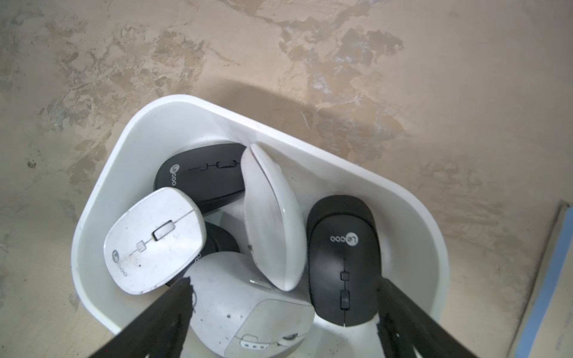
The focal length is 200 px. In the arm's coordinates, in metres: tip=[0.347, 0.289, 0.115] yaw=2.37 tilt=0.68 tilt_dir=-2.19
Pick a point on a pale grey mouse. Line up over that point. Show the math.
Pale grey mouse: pixel (248, 309)
Spot straight below the gripper: (292, 269)
Offset right in the image ≈ -0.031 m
Offset up in the image ≈ -0.026 m
Image right, in the arm's axes = (cos(yaw), sin(yaw)) = (cos(2.37), sin(2.37)) = (-0.717, 0.697)
Image up, in the arm's axes = (-sin(yaw), cos(yaw)) = (-0.697, -0.717)
Move = offset right × image right + offset up × image up = -0.031 × (-0.717, 0.697) + (-0.026) × (-0.697, -0.717) = (0.040, -0.003) m
Goal = tip + move = (0.347, 0.289) + (0.040, -0.003) = (0.387, 0.286) m
Length of the move = √(0.040² + (-0.003)²) = 0.040 m
Lined up before moving (within 0.02 m)? 0.040 ≥ 0.02, so no
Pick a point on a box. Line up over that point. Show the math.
Box: pixel (102, 186)
Spot straight below the gripper: (292, 269)
Offset right in the image ≈ -0.158 m
Offset up in the image ≈ 0.056 m
Image right, in the arm's axes = (cos(yaw), sin(yaw)) = (cos(2.37), sin(2.37)) = (-0.717, 0.697)
Image up, in the arm's axes = (-sin(yaw), cos(yaw)) = (-0.697, -0.717)
Move = offset right × image right + offset up × image up = -0.158 × (-0.717, 0.697) + 0.056 × (-0.697, -0.717) = (0.074, -0.150) m
Goal = tip + move = (0.347, 0.289) + (0.074, -0.150) = (0.421, 0.139) m
Length of the move = √(0.074² + (-0.150)²) = 0.167 m
Lined up before moving (within 0.02 m)? 0.167 ≥ 0.02, so no
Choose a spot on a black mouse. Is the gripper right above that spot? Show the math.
Black mouse: pixel (343, 260)
Spot straight below the gripper: (292, 269)
Offset right in the image ≈ 0.039 m
Offset up in the image ≈ 0.004 m
Image right, in the arm's axes = (cos(yaw), sin(yaw)) = (cos(2.37), sin(2.37)) = (-0.717, 0.697)
Image up, in the arm's axes = (-sin(yaw), cos(yaw)) = (-0.697, -0.717)
Move = offset right × image right + offset up × image up = 0.039 × (-0.717, 0.697) + 0.004 × (-0.697, -0.717) = (-0.031, 0.024) m
Goal = tip + move = (0.347, 0.289) + (-0.031, 0.024) = (0.316, 0.313) m
Length of the move = √((-0.031)² + 0.024²) = 0.039 m
Lined up (within 0.02 m)? 0.039 ≥ 0.02, so no
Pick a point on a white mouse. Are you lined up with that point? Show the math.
White mouse: pixel (154, 245)
Spot straight below the gripper: (292, 269)
Offset right in the image ≈ -0.103 m
Offset up in the image ≈ 0.014 m
Image right, in the arm's axes = (cos(yaw), sin(yaw)) = (cos(2.37), sin(2.37)) = (-0.717, 0.697)
Image up, in the arm's axes = (-sin(yaw), cos(yaw)) = (-0.697, -0.717)
Move = offset right × image right + offset up × image up = -0.103 × (-0.717, 0.697) + 0.014 × (-0.697, -0.717) = (0.064, -0.082) m
Goal = tip + move = (0.347, 0.289) + (0.064, -0.082) = (0.411, 0.207) m
Length of the move = √(0.064² + (-0.082)²) = 0.104 m
Lined up (within 0.02 m)? 0.104 ≥ 0.02, so no
